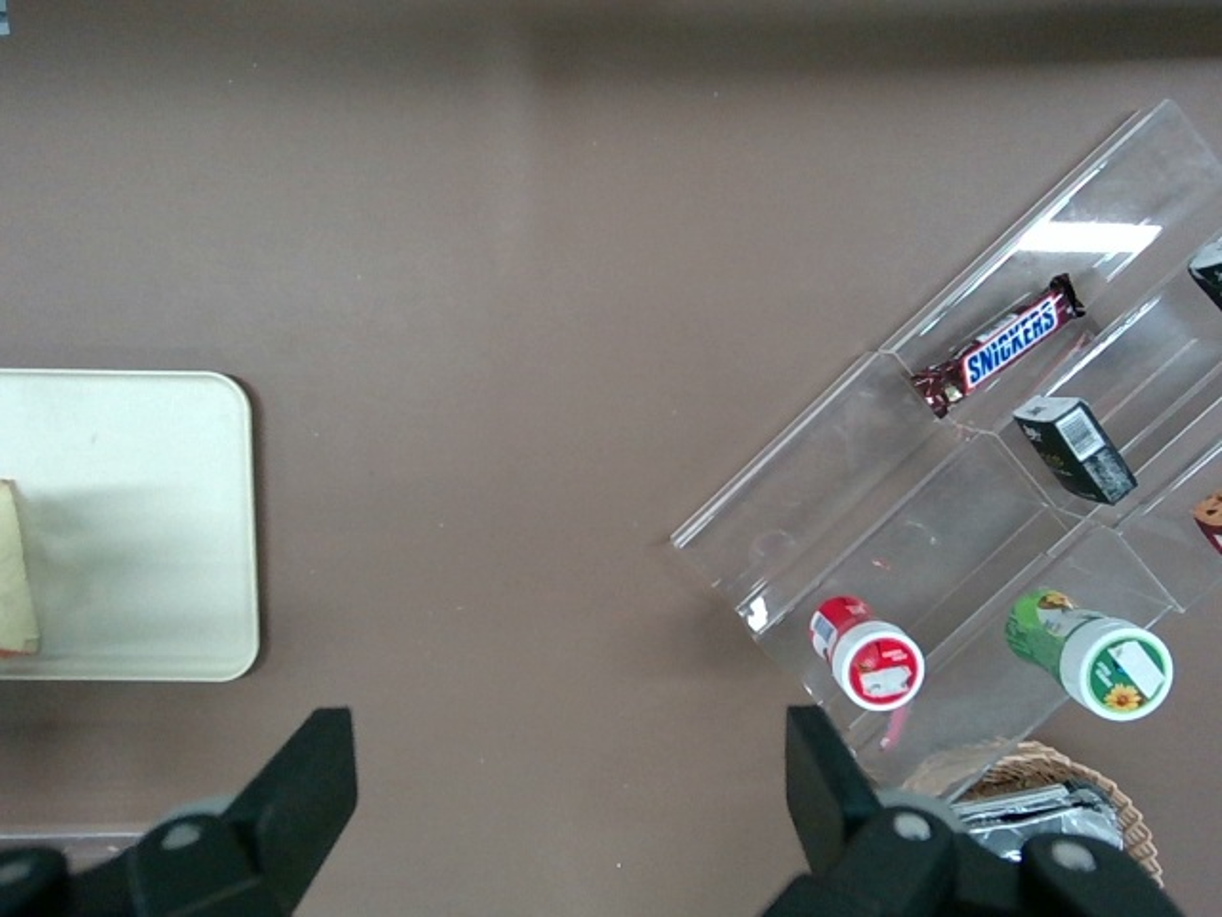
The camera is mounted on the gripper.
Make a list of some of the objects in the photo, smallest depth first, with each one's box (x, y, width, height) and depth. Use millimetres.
1. white bottle red label: [810, 596, 114, 115], 439 mm
2. small black box: [1014, 397, 124, 107], 475 mm
3. chocolate bar: [911, 275, 175, 141], 555 mm

